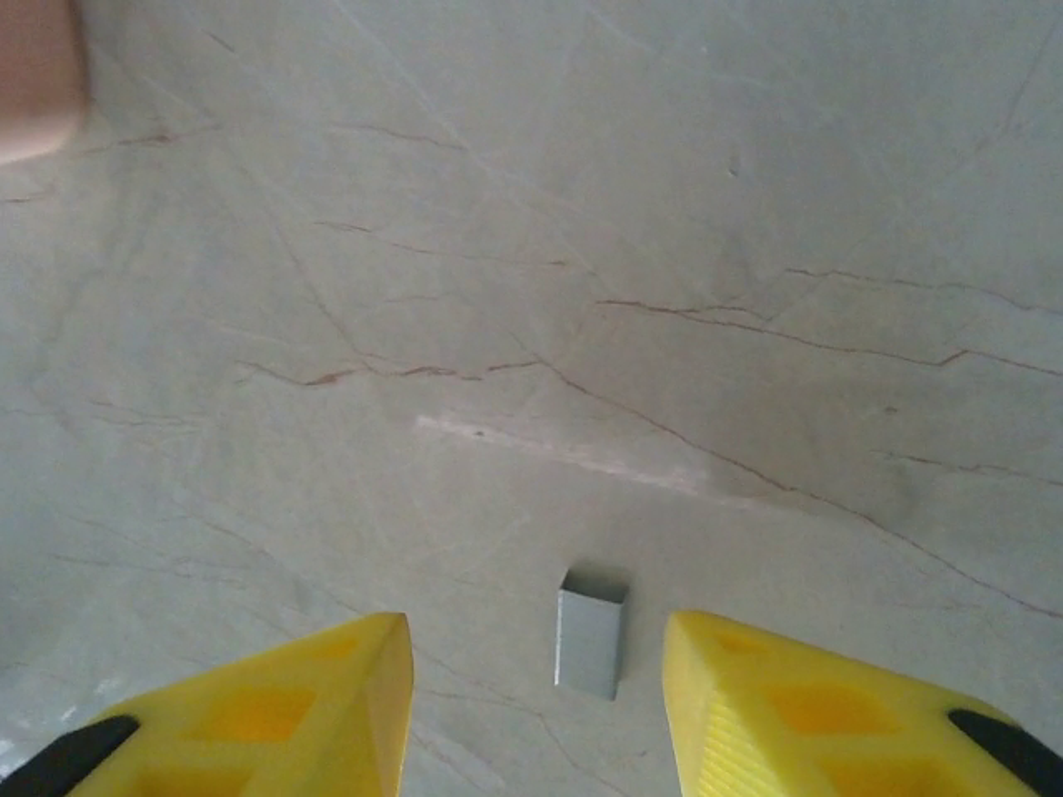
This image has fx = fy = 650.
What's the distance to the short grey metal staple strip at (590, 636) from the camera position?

About 13.2 centimetres from the camera.

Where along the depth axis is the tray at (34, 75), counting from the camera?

Estimated at 11.1 centimetres.

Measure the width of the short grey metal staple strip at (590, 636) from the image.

I'd estimate 1.4 centimetres.

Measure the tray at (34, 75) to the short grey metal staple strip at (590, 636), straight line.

Roughly 14.4 centimetres in a straight line.

